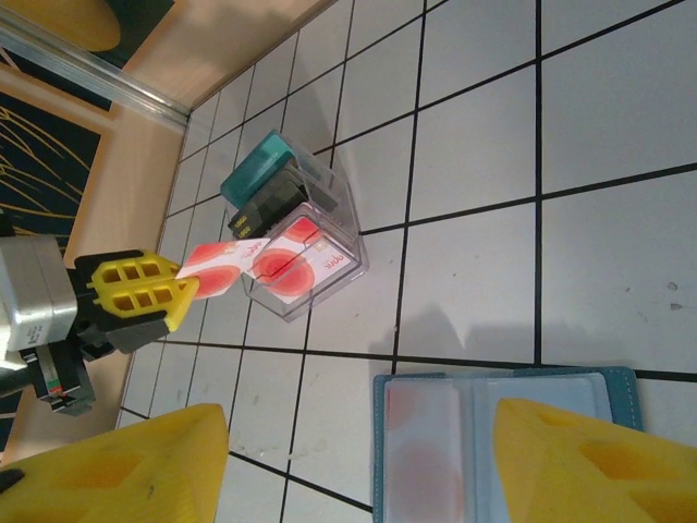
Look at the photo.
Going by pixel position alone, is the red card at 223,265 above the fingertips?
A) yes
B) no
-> A) yes
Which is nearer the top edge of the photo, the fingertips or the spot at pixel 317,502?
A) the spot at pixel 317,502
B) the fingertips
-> B) the fingertips
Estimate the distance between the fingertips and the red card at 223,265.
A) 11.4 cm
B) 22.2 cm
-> B) 22.2 cm
